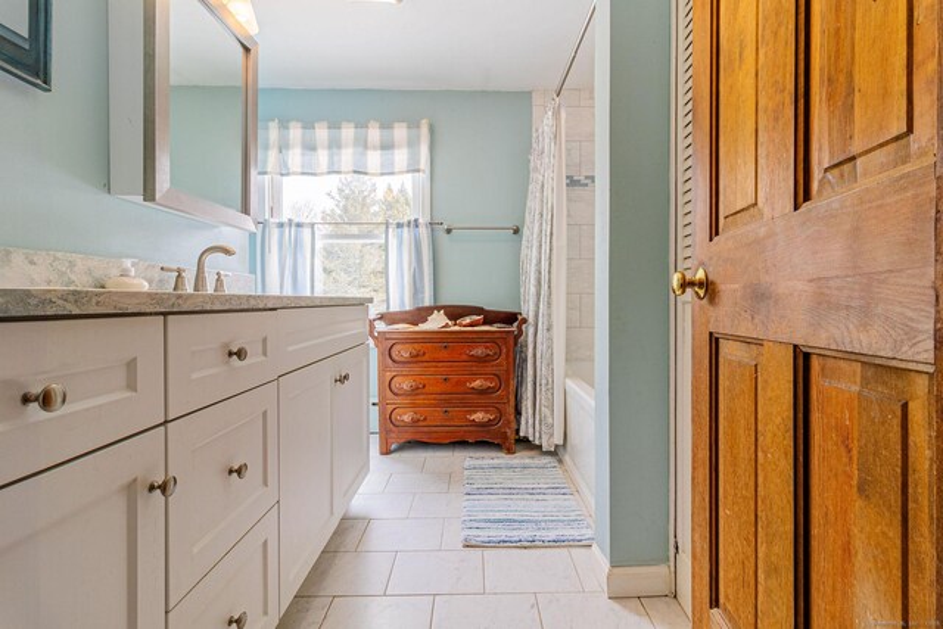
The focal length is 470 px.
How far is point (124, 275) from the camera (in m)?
1.29
